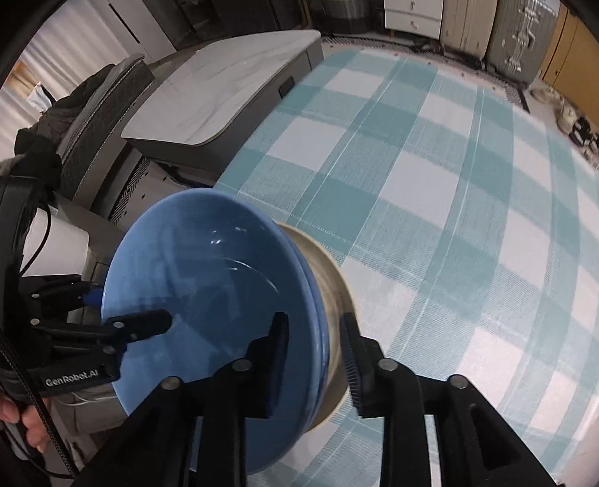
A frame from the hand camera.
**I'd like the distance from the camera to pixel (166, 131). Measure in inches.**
20.8 in

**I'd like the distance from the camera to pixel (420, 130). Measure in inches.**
10.0 in

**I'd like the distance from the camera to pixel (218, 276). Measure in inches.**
6.8 in

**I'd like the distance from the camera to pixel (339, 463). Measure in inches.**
6.2 in

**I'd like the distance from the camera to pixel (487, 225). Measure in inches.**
7.9 in

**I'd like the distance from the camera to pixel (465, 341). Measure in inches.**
6.8 in

